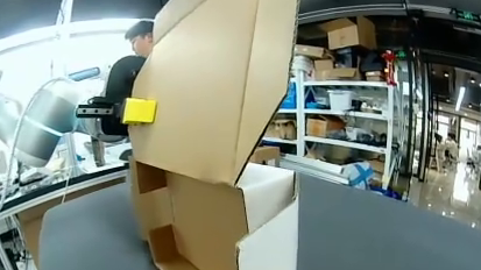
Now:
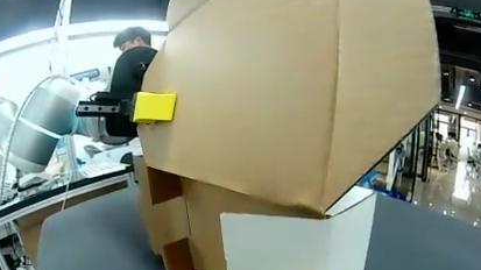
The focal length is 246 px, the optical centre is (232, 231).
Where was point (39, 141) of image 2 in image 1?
[42, 138]
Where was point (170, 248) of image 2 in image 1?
[156, 234]
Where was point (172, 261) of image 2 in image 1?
[158, 246]
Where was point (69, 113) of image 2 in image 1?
[70, 113]
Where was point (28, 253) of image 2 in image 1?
[28, 247]
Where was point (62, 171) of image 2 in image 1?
[62, 167]
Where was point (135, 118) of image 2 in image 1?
[125, 120]
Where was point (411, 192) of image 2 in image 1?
[407, 192]
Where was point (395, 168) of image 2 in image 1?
[391, 167]
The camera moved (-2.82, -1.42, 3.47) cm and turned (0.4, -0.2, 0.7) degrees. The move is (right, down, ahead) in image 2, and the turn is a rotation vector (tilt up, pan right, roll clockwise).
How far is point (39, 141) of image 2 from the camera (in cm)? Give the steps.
Same point in image 1: (42, 138)
Lens distortion: too large to triangulate
Estimated depth: about 29.1 cm
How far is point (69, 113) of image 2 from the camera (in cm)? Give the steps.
Same point in image 1: (70, 113)
Lens distortion: too large to triangulate
Estimated depth: about 31.2 cm
